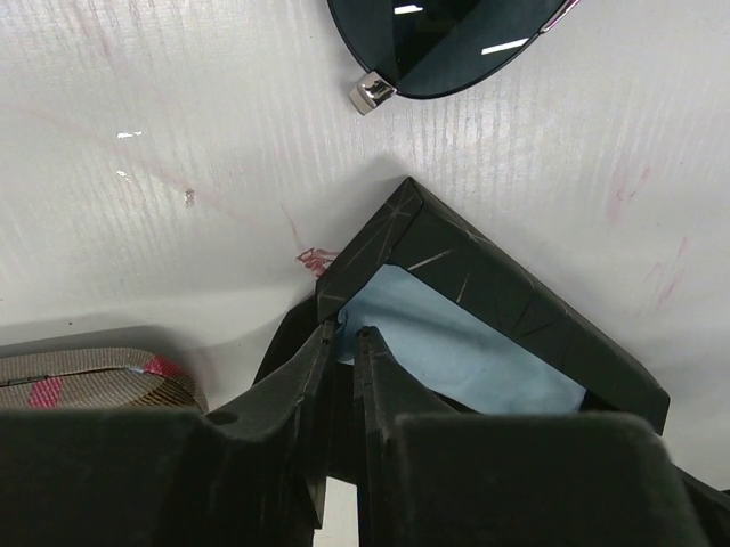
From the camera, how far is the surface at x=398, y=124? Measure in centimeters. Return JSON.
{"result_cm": 14.1}
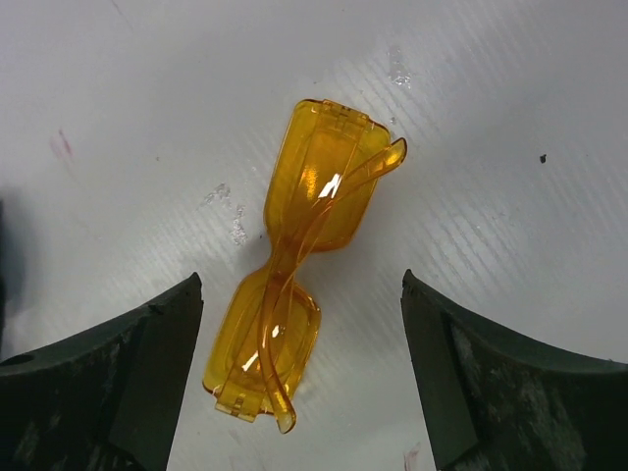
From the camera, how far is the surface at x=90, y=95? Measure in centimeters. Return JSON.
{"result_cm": 17.6}
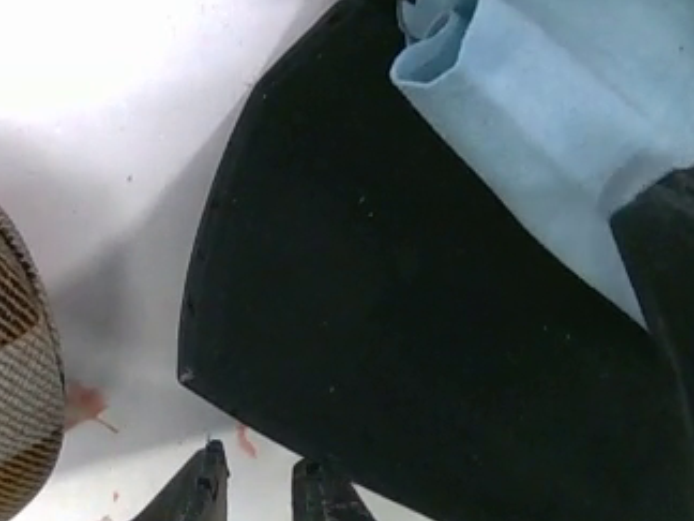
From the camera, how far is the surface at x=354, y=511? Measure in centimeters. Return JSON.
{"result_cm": 10.8}
